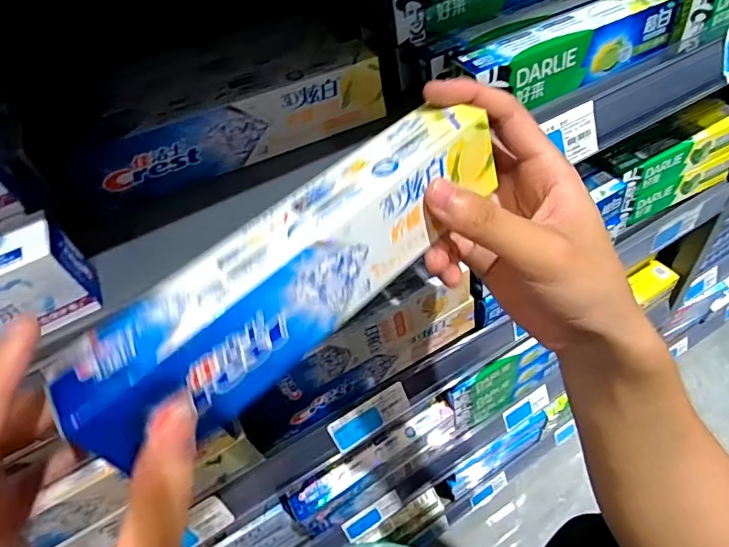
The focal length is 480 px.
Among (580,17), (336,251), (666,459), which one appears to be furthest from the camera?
(580,17)

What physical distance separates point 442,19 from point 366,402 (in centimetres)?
33.8

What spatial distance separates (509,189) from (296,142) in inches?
6.50

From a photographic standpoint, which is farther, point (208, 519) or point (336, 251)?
point (208, 519)

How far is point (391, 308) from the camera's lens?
414mm

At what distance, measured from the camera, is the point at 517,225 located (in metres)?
0.221

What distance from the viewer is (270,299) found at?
0.199 meters

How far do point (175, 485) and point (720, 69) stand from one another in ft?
1.640

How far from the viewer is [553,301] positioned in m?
0.232

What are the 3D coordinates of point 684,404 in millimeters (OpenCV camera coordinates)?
(197, 80, 287)

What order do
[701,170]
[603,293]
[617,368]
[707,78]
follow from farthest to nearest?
[701,170] > [707,78] > [617,368] > [603,293]

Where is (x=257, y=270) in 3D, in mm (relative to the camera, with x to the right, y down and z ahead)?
(-42, -2, 197)

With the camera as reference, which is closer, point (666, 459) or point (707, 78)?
point (666, 459)

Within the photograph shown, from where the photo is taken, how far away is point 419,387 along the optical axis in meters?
0.491

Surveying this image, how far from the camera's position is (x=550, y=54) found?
12.45 inches

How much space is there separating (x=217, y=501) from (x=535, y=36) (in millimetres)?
455

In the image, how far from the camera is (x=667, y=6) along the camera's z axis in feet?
1.106

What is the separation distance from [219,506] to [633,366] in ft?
1.191

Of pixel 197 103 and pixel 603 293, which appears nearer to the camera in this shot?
pixel 603 293

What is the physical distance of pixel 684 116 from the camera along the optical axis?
524 millimetres

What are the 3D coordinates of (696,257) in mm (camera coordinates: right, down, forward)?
(509, -24, 701)

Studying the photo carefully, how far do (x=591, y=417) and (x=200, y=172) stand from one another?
0.308 meters

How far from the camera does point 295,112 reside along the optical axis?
1.114 ft
